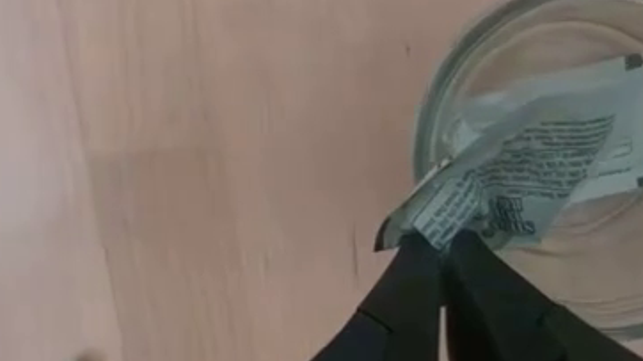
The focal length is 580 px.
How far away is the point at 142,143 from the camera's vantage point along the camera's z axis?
17.3 centimetres

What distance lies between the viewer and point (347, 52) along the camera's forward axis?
15.3 centimetres

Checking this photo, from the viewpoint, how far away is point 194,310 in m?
0.179

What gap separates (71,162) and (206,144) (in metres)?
0.044

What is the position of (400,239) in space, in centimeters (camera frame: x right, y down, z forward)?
(1.4, 1.1, 10.4)

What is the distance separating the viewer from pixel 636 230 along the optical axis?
140 mm

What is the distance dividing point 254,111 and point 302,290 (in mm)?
53

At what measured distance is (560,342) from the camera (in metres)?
0.064

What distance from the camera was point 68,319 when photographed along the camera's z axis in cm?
19.1

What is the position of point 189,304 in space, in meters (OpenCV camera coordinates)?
(-0.039, 0.037, 0.179)

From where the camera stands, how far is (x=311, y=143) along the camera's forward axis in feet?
0.526

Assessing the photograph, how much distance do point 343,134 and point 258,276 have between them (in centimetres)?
4.9

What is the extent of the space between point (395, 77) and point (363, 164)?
0.082 feet

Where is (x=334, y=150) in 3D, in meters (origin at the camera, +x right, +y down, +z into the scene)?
(0.004, -0.008, 0.159)

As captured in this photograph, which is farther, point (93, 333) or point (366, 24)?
point (93, 333)

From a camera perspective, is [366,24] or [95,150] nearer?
[366,24]

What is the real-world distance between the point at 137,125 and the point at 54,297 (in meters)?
0.064

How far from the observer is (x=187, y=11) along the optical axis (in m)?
0.162

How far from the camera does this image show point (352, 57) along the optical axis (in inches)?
6.03

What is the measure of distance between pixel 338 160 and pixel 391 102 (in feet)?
0.072

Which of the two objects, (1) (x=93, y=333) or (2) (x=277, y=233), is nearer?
(2) (x=277, y=233)
